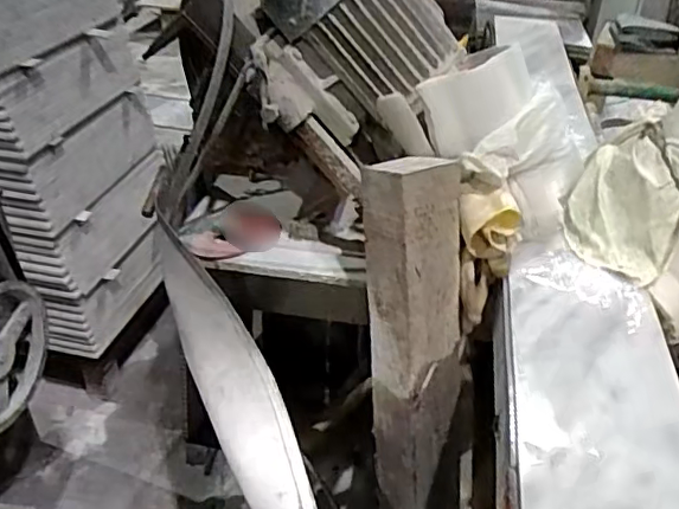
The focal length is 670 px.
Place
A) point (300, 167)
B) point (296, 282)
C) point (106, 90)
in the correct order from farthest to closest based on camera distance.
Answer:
point (106, 90) > point (300, 167) > point (296, 282)

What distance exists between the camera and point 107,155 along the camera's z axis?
1273mm

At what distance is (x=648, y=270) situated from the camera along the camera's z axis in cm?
73.3

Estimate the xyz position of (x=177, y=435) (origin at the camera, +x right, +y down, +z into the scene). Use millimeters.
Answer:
(-340, 378, 1408)

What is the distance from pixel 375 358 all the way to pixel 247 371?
172mm

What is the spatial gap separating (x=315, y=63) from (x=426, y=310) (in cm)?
30.4

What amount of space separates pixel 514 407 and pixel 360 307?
0.34 meters

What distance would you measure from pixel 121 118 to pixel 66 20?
0.820 feet

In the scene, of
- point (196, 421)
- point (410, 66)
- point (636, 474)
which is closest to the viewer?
point (636, 474)

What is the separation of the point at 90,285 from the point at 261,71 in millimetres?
748

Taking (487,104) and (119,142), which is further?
(119,142)

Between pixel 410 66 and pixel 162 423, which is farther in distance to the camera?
pixel 162 423

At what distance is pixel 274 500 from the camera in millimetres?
613

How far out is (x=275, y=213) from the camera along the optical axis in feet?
3.00

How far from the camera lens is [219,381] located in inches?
29.12

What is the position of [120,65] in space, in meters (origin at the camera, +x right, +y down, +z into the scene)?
(-0.415, -0.358, 1.276)

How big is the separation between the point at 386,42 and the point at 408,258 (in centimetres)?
23.8

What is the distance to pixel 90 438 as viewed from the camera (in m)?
1.37

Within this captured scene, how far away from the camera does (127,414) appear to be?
1.44m

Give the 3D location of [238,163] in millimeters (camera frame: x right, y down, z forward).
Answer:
(-150, -135, 1000)

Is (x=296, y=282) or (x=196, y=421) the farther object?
(x=196, y=421)

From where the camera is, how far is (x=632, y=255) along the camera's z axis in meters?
0.75

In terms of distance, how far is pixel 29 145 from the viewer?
3.596 ft
